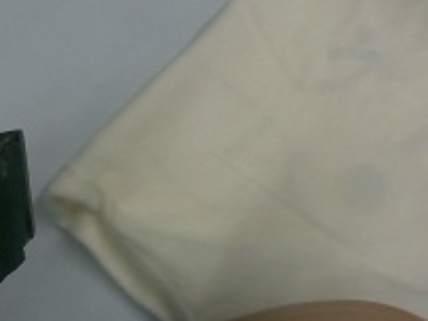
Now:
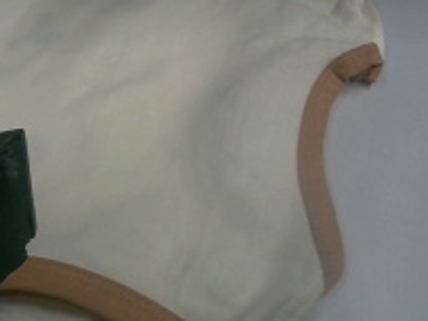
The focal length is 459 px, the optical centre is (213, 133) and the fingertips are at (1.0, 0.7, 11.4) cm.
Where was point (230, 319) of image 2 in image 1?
out of view
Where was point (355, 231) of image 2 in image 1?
out of view
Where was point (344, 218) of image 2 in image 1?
out of view
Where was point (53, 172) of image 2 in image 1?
[397, 215]
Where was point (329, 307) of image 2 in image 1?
out of view
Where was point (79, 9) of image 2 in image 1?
[396, 30]
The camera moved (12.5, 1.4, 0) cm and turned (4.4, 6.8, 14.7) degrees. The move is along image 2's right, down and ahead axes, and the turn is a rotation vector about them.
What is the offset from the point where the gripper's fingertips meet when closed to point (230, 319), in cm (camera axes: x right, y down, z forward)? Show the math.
Same point in image 1: out of view, so can't triangulate
Depth ≈ 15.7 cm
Right of the camera = (x - centre x) * depth / focal length = (230 - 213) * 15.7 / 459 = 0.6 cm
Down from the camera = (y - centre y) * depth / focal length = (319 - 133) * 15.7 / 459 = 6.4 cm
Offset = (right, down, depth) - fingertips = (0.6, 6.4, 15.7) - (1.0, 0.7, 11.4) = (-0.4, 5.7, 4.3) cm
Between the fingers? no
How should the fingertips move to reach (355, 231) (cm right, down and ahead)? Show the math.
Same point in image 1: out of view, so can't triangulate
Depth ≈ 18.0 cm
Right of the camera = (x - centre x) * depth / focal length = (355 - 213) * 18.0 / 459 = 5.6 cm
Down from the camera = (y - centre y) * depth / focal length = (231 - 133) * 18.0 / 459 = 3.8 cm
Offset = (right, down, depth) - fingertips = (5.6, 3.8, 18.0) - (1.0, 0.7, 11.4) = (4.6, 3.1, 6.6) cm
Between the fingers? no
